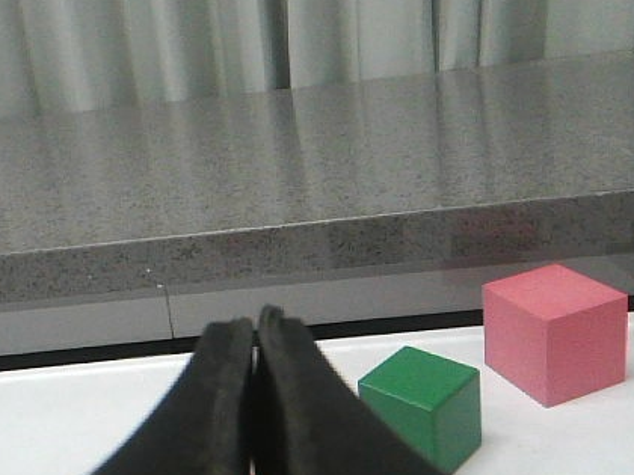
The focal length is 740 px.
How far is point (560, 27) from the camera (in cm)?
114.4
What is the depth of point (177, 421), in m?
0.085
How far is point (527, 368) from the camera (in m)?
0.468
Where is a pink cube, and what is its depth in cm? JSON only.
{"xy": [556, 324], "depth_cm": 44.4}
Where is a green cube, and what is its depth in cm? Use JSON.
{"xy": [421, 392], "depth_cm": 40.3}
